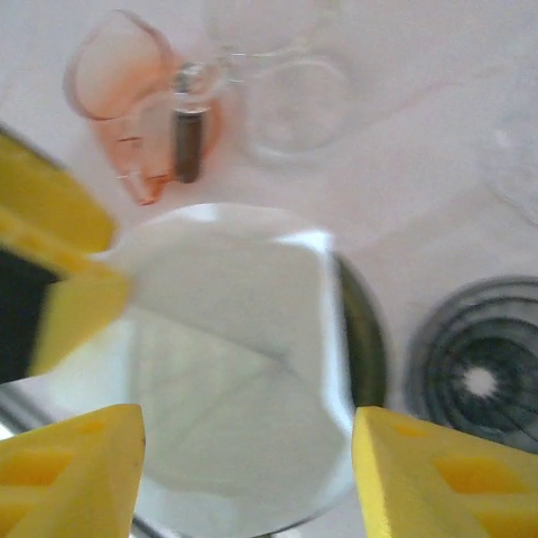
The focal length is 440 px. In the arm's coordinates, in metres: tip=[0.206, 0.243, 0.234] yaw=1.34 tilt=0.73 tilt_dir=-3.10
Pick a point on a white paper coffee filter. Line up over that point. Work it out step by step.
White paper coffee filter: pixel (222, 370)
Going straight down, the gripper lands at: (321, 389)
Offset right in the picture ~ -0.029 m
Offset up in the picture ~ 0.012 m
Picture right, in the arm's axes = (cos(yaw), sin(yaw)) = (cos(1.34), sin(1.34)) = (0.229, 0.973)
Picture up, in the arm's axes = (-sin(yaw), cos(yaw)) = (-0.973, 0.229)
Move = offset right * picture right + offset up * picture up = -0.029 * (0.229, 0.973) + 0.012 * (-0.973, 0.229) = (-0.018, -0.025) m
New position = tip + move = (0.206, 0.243) + (-0.018, -0.025) = (0.188, 0.218) m
Distance to move = sqrt((-0.018)**2 + (-0.025)**2) = 0.031 m
Lined up before moving (within 0.02 m)? 0.031 >= 0.02, so no
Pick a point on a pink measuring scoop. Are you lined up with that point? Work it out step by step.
Pink measuring scoop: pixel (127, 112)
Going straight down, the gripper lands at: (321, 389)
Offset right in the picture ~ -0.158 m
Offset up in the picture ~ 0.231 m
Picture right, in the arm's axes = (cos(yaw), sin(yaw)) = (cos(1.34), sin(1.34)) = (0.229, 0.973)
Picture up, in the arm's axes = (-sin(yaw), cos(yaw)) = (-0.973, 0.229)
Move = offset right * picture right + offset up * picture up = -0.158 * (0.229, 0.973) + 0.231 * (-0.973, 0.229) = (-0.261, -0.101) m
New position = tip + move = (0.206, 0.243) + (-0.261, -0.101) = (-0.055, 0.142) m
Distance to move = sqrt((-0.261)**2 + (-0.101)**2) = 0.280 m
Lined up (within 0.02 m)? 0.280 >= 0.02, so no
